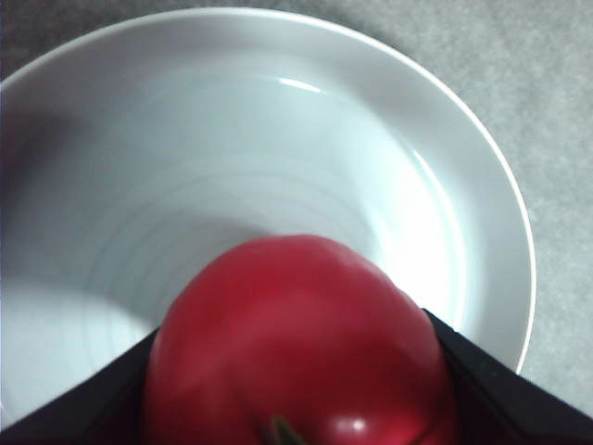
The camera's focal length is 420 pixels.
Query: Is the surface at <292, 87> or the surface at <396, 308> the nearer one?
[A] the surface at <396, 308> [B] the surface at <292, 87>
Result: A
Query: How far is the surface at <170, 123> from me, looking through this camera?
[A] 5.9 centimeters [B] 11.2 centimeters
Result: B
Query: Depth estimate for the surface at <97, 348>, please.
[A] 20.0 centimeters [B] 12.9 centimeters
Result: B
